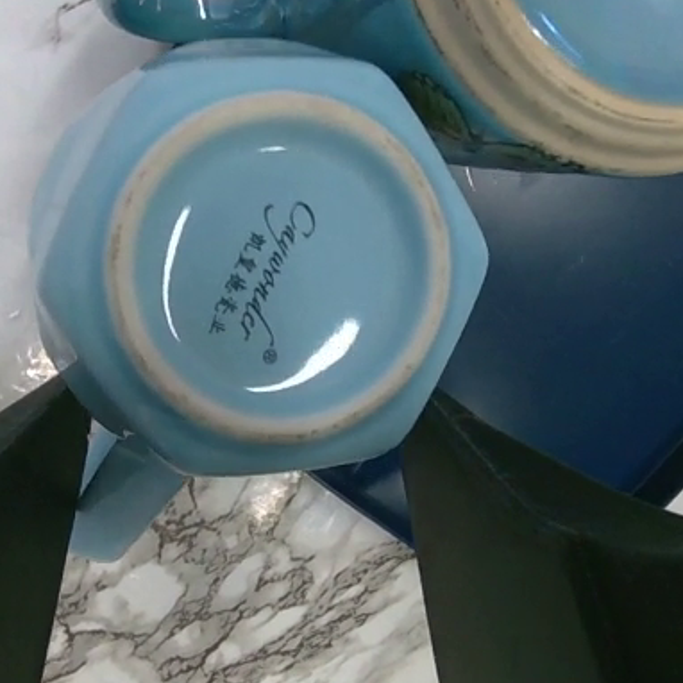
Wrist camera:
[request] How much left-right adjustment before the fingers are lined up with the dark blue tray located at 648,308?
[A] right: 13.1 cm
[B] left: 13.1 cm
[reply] [A]
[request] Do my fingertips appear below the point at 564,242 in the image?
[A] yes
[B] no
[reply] [A]
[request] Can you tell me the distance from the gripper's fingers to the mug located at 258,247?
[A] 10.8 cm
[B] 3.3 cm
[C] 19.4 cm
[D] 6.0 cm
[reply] [D]
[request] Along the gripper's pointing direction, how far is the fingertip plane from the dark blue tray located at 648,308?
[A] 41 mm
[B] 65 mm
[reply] [B]
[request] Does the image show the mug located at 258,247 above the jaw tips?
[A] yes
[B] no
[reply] [A]
